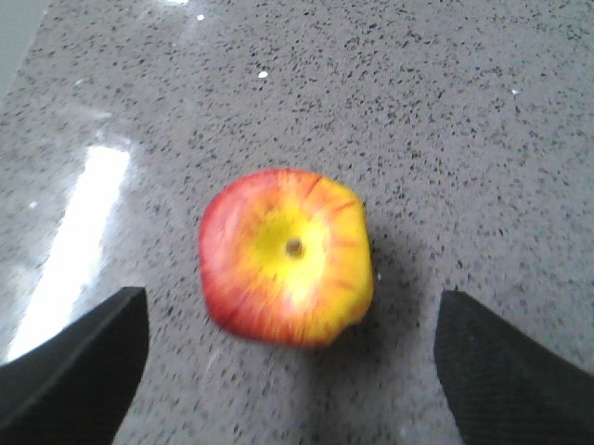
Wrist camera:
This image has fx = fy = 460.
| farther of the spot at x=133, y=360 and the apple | The apple. |
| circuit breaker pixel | Not found. |
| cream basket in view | No. |
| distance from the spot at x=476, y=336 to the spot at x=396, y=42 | 0.201 m. |
